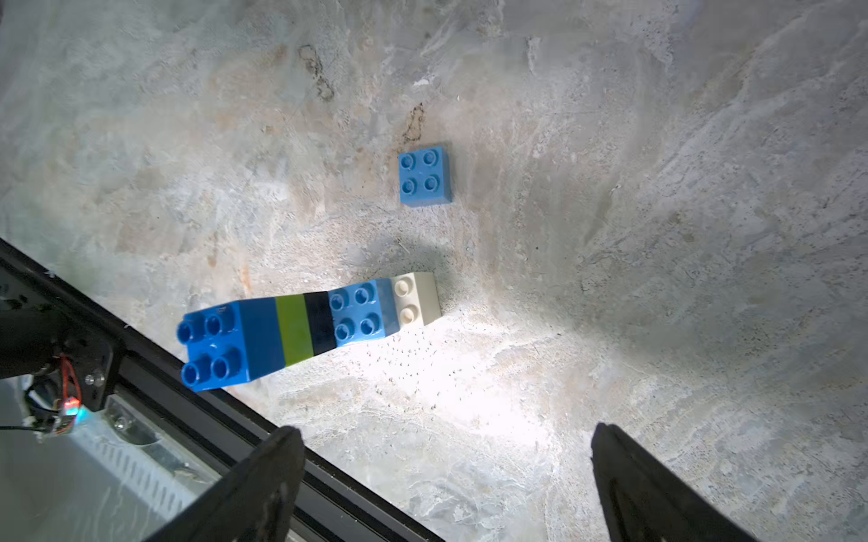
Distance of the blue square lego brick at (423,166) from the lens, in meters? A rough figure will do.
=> I'd estimate 0.20 m.
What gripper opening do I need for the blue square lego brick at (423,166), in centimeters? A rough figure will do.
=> About 3 cm across.
